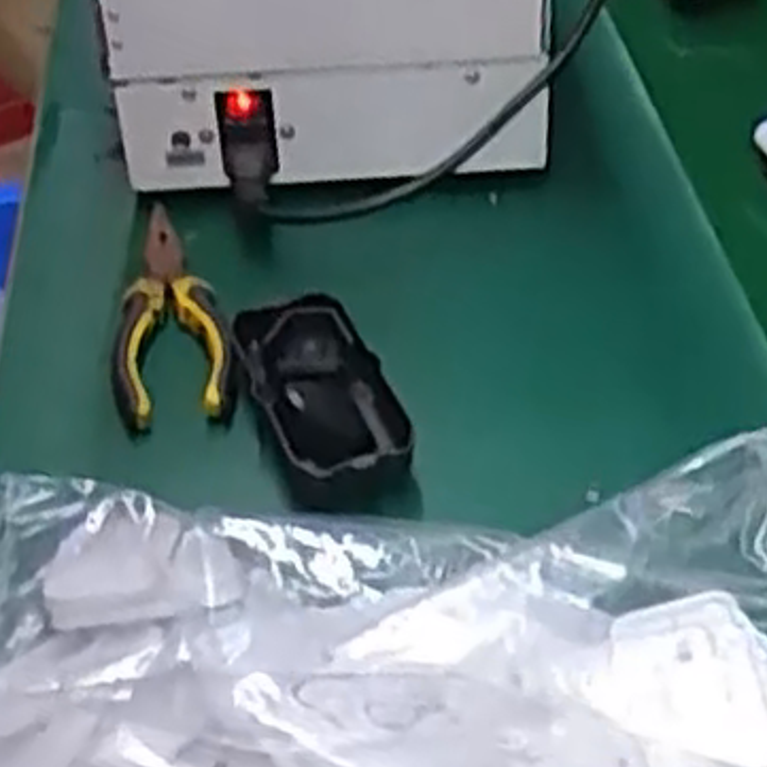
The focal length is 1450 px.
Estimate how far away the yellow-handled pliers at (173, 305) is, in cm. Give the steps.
Opposite edges: (158, 203), (134, 436)
True size parallel to the image plane ≈ 10.7 cm
Size in the image = √((158 - 134)² + (436 - 203)²) = 234 px
Distance = focal length · true size / size in the image = 1450 · 10.7 / 234 = 66.3 cm
